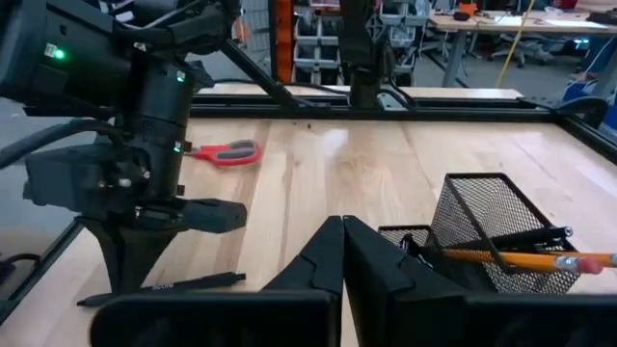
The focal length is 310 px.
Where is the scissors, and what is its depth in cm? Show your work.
Pixel: (236, 153)
Opposite edges: (198, 158), (258, 150)
Size in the image = √((258 − 198)² + (158 − 150)²) = 61 px
Physical size ≈ 9.1 cm
Distance from the camera = focal length × physical size / size in the image = 310 × 9.1 / 61 = 46.2 cm
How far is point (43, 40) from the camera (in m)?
0.186
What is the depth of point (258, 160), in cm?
46.5
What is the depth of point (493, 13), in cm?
210.5
